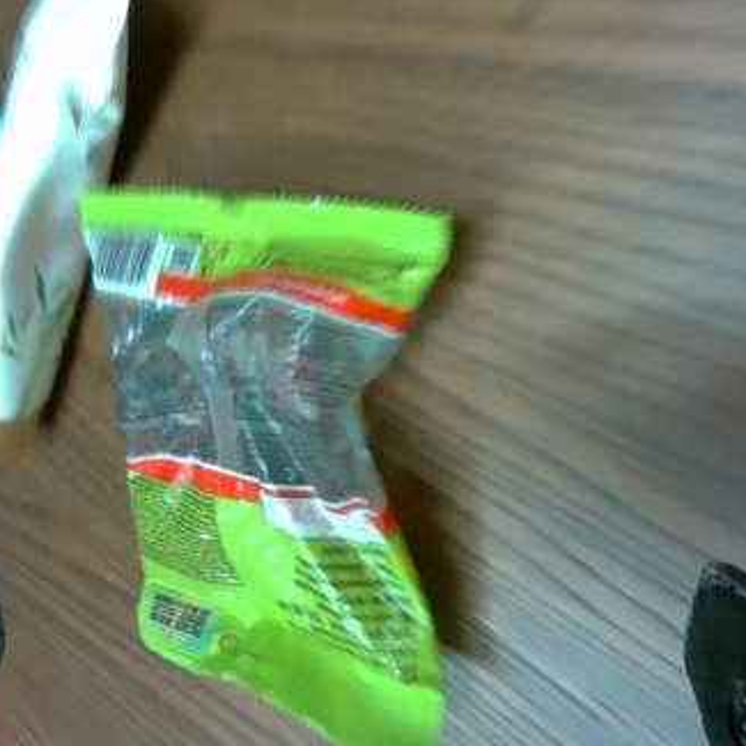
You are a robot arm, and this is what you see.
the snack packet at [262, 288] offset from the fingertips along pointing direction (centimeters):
12.4
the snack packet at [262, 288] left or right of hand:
left
